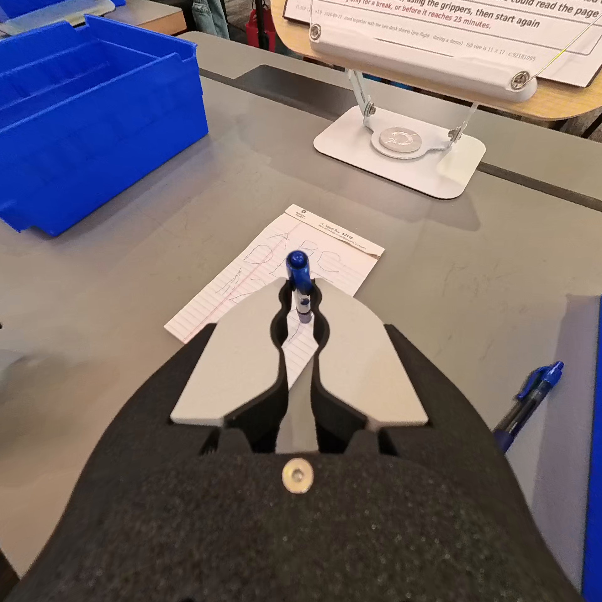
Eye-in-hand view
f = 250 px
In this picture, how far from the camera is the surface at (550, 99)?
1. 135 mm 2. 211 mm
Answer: 2
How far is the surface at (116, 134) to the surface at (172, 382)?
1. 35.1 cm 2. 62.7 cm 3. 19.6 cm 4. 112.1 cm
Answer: 1
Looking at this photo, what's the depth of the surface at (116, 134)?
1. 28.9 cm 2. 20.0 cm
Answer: 1
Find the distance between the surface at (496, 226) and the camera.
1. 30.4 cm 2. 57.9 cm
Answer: 1
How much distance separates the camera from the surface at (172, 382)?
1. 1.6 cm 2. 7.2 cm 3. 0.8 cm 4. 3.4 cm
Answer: 2
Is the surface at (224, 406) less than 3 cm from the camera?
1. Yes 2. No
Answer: 2
